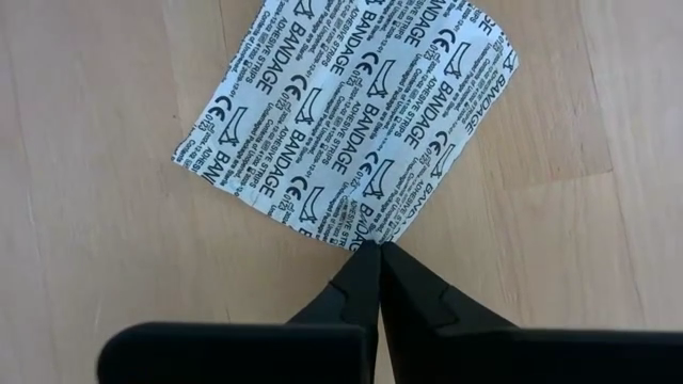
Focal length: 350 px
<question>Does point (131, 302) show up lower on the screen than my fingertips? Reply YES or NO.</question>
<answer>YES.</answer>
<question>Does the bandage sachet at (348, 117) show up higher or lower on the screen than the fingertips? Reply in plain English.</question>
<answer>In the picture, the bandage sachet at (348, 117) appears higher than the fingertips.</answer>
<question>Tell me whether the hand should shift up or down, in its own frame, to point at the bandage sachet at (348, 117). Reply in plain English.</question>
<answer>For pointing at the bandage sachet at (348, 117), the required vertical shift in the gripper's frame is up.</answer>
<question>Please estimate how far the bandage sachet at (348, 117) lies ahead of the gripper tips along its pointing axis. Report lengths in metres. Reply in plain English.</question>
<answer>Projected onto the approach axis, the distance from the fingertips to the bandage sachet at (348, 117) comes to 0.013 metres.</answer>
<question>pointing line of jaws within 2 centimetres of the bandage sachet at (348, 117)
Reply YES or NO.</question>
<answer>NO</answer>
